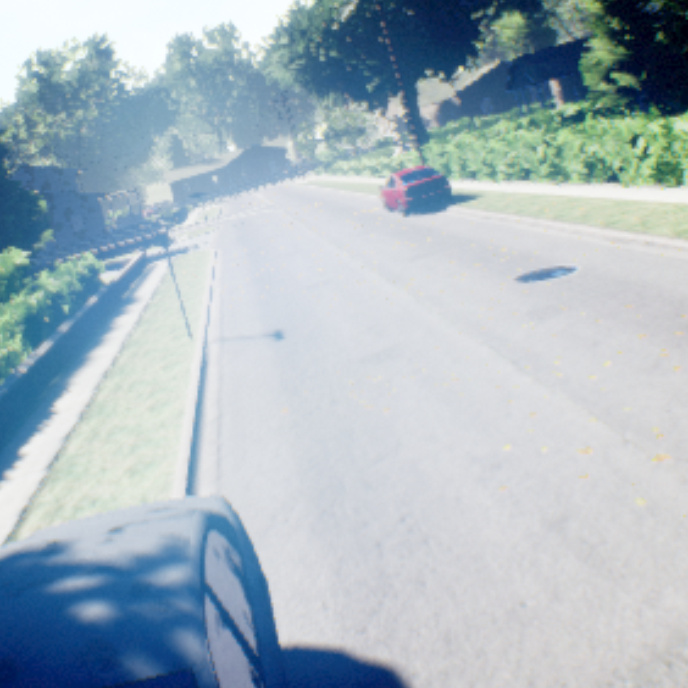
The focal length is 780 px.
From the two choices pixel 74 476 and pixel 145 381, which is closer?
pixel 74 476

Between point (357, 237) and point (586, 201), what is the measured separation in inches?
325

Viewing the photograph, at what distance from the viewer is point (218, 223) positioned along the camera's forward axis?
186 ft

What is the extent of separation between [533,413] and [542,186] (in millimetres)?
19721

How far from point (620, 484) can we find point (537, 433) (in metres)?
1.42

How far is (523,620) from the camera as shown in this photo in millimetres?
6098

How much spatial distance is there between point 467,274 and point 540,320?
4709 millimetres

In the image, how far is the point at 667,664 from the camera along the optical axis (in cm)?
547

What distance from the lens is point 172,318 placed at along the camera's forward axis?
20.7m

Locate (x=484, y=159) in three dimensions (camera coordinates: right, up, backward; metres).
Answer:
(5.92, 8.09, -34.47)

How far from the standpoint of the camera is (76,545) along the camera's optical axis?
4.51 metres

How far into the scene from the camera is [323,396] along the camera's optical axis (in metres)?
11.7

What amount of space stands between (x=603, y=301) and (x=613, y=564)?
7.17 metres

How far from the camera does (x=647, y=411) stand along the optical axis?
886 cm

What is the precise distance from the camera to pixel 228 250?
35.7m

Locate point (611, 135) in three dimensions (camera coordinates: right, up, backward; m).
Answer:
(7.14, 5.83, -22.26)

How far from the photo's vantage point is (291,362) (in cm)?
1394

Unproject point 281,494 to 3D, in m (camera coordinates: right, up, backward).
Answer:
(-0.73, -1.53, -8.89)

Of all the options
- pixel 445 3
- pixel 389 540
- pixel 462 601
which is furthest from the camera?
pixel 445 3

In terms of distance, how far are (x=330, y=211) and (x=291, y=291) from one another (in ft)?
70.5

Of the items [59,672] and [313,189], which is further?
[313,189]

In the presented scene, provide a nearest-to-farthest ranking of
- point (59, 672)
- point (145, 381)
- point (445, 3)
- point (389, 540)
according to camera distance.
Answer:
point (59, 672) < point (389, 540) < point (145, 381) < point (445, 3)

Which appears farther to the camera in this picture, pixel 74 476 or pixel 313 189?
pixel 313 189
